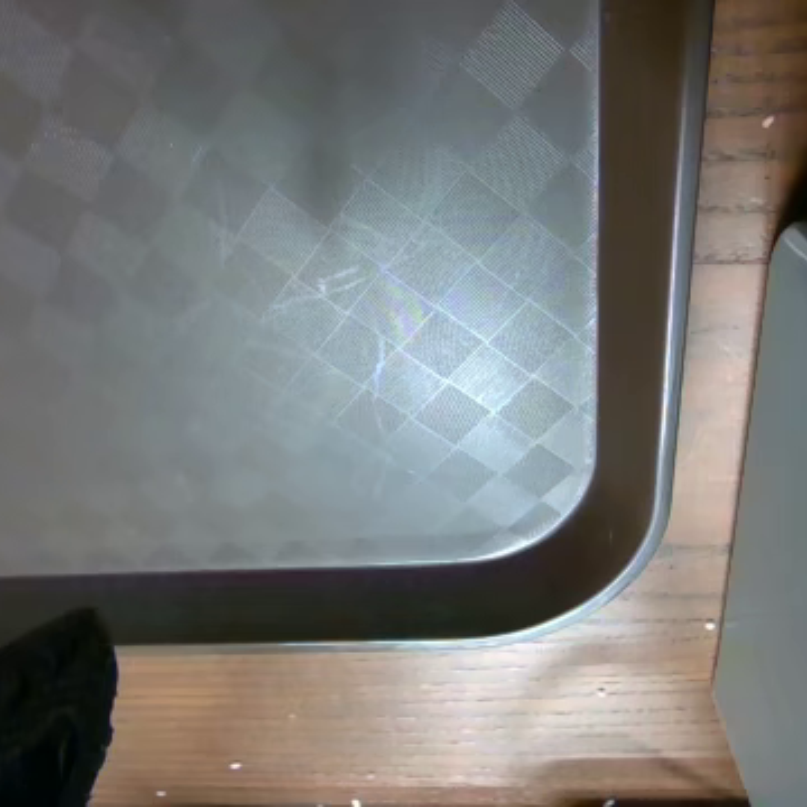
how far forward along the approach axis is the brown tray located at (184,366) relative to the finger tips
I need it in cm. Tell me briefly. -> 6.8 centimetres forward.
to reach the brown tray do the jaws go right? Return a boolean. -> false
